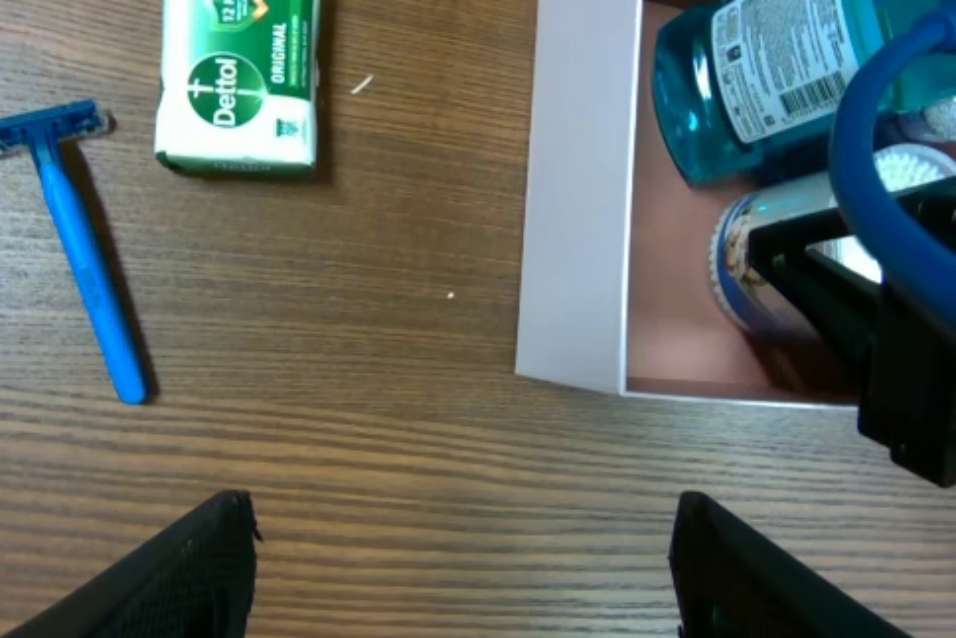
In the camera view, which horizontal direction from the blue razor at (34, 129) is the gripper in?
right
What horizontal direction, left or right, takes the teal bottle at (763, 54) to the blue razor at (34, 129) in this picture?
left
